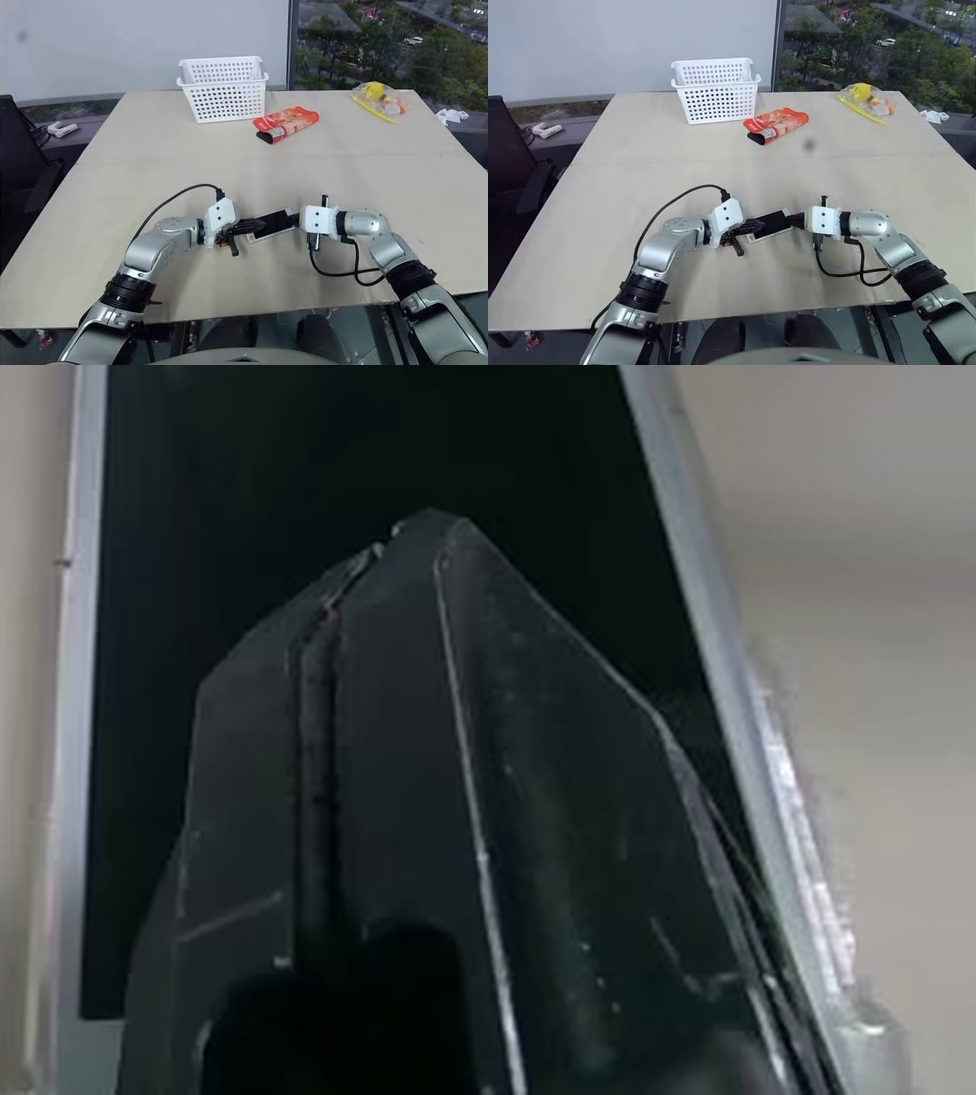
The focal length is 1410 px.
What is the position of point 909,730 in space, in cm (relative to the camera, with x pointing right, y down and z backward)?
(3.5, 0.0, -12.6)

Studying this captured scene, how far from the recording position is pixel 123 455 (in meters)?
0.126

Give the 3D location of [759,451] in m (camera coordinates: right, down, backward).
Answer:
(0.027, -0.028, -0.142)

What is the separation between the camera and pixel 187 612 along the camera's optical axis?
0.372 feet

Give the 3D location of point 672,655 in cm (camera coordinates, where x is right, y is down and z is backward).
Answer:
(1.4, -0.6, -11.6)

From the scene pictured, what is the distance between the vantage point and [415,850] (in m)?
0.066

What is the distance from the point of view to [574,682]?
7.5cm

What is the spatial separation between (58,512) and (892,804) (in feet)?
0.264

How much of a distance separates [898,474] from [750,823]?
0.049 metres

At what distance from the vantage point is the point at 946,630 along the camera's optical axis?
0.431ft

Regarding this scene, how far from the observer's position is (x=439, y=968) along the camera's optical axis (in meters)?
0.063

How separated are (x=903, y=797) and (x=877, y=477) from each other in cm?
3.5

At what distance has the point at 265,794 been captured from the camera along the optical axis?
71 mm

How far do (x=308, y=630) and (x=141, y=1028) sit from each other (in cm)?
2.5

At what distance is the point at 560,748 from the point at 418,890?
11 millimetres

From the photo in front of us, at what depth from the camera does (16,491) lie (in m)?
0.135

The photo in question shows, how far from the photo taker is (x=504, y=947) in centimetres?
6.2
